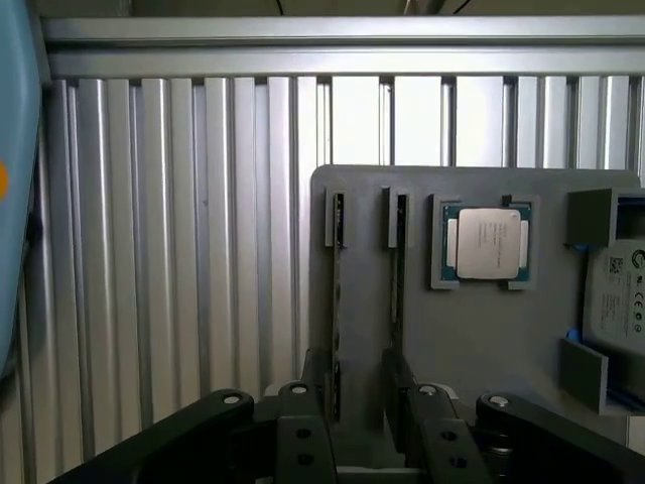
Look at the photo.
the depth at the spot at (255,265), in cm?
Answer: 26.1
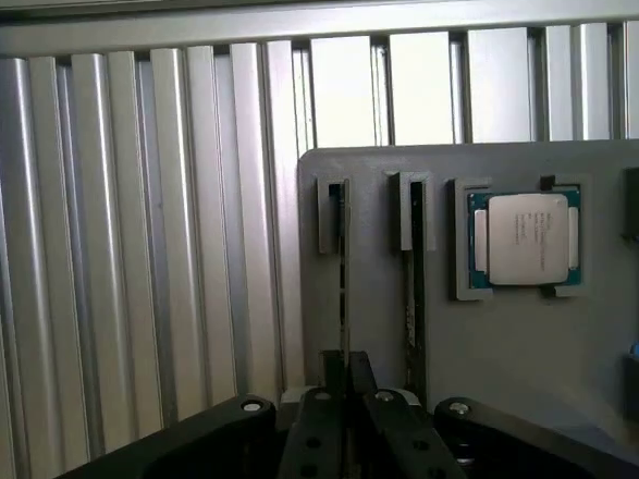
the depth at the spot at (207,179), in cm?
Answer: 21.8
